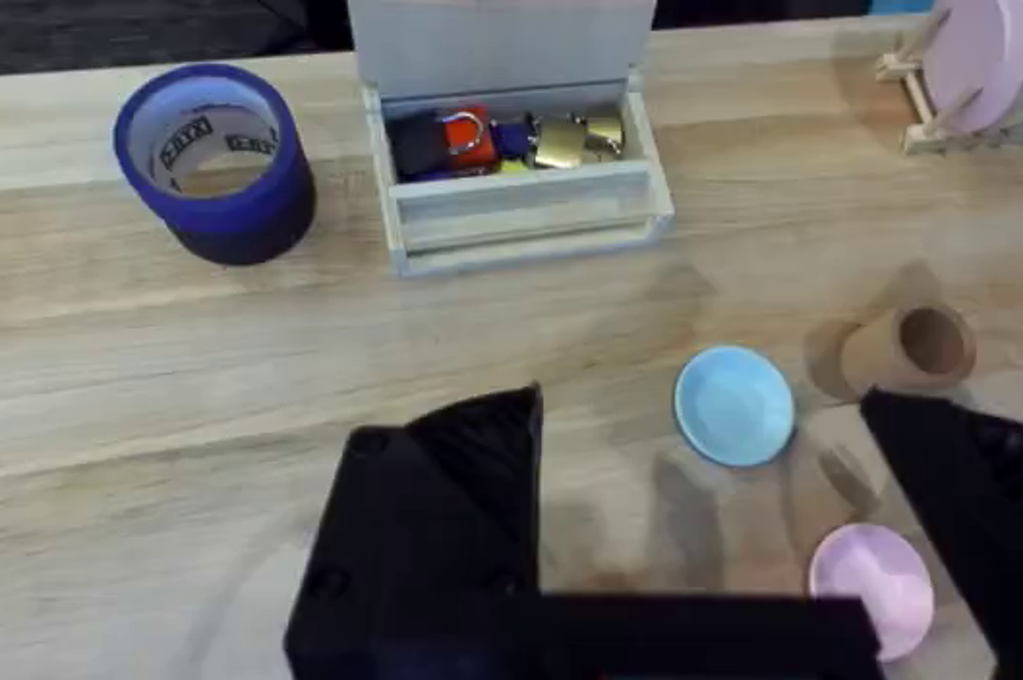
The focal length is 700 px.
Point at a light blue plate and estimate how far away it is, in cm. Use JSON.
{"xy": [733, 395], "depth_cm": 46.3}
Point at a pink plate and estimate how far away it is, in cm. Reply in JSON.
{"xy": [867, 566], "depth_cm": 43.8}
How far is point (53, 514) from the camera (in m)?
0.390
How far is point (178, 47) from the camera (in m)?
1.397
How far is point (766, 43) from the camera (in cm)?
56.5
